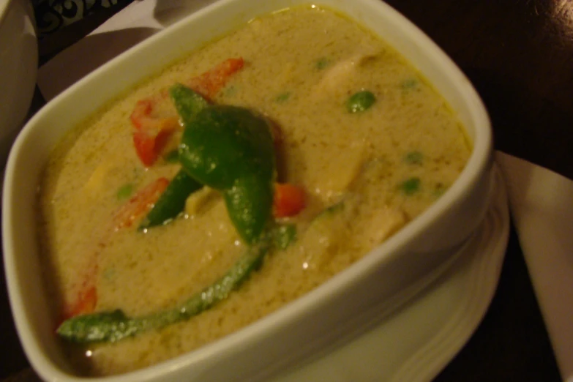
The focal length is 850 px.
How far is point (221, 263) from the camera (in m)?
0.24
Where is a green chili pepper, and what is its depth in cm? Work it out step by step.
Location: (167, 317)
Opposite edges: (69, 340), (270, 245)
Apparent size = √((270 − 69)² + (340 − 245)²) = 222 px
Actual size ≈ 6.0 cm
Depth = focal length × actual size ÷ apparent size = 850 × 6.0 ÷ 222 = 23.0 cm
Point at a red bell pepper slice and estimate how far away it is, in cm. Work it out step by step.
Location: (216, 77)
Opposite edges: (195, 91), (243, 60)
Apparent size = √((243 − 195)² + (91 − 60)²) = 57 px
Actual size ≈ 1.9 cm
Depth = focal length × actual size ÷ apparent size = 850 × 1.9 ÷ 57 = 28.3 cm
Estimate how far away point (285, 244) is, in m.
0.23
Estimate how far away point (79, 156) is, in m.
0.29
